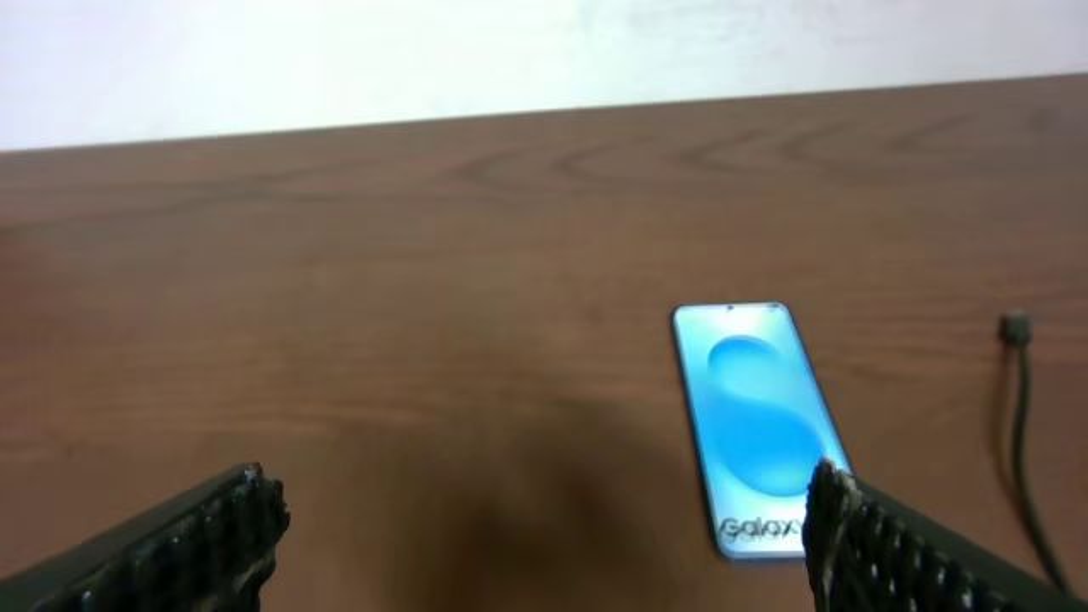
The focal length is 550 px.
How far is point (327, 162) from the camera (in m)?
0.504
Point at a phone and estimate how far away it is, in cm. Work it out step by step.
Location: (760, 417)
Edges: (695, 440), (828, 414)
Apparent size = sqrt((828 - 695)^2 + (440 - 414)^2) = 136 px
Real size: about 7.6 cm
Distance from the camera = focal length * real size / apparent size = 550 * 7.6 / 136 = 30.7 cm
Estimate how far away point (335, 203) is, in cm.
46.1
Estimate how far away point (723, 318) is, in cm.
34.6
